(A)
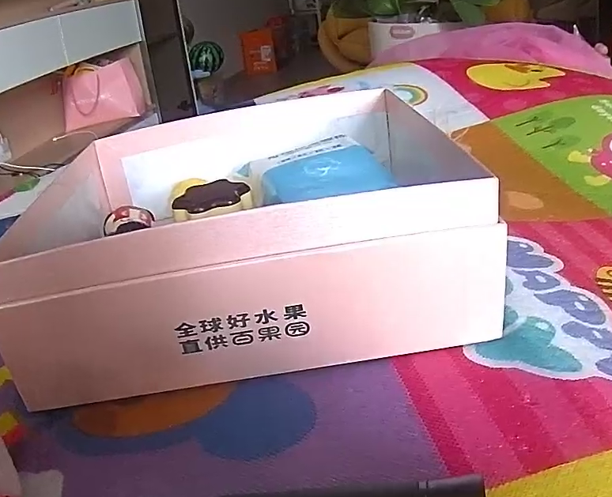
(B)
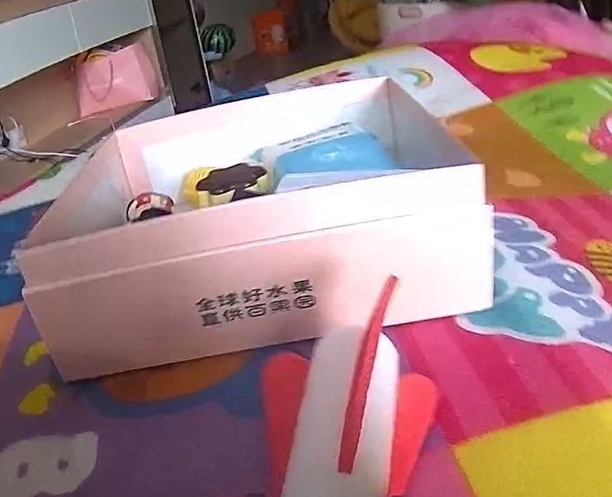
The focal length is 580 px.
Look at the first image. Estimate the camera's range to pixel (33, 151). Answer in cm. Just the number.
204.2

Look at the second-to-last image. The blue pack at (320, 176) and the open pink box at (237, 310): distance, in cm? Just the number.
11.1

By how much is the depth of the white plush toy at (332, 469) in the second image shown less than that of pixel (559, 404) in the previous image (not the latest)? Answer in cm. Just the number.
6.6

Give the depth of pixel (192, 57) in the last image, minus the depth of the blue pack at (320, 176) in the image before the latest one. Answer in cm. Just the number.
245.2

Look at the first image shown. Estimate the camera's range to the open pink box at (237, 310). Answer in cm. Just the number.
20.7

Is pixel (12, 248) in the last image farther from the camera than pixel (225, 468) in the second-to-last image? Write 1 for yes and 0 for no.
1

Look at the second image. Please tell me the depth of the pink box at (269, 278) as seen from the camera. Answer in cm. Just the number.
23.4

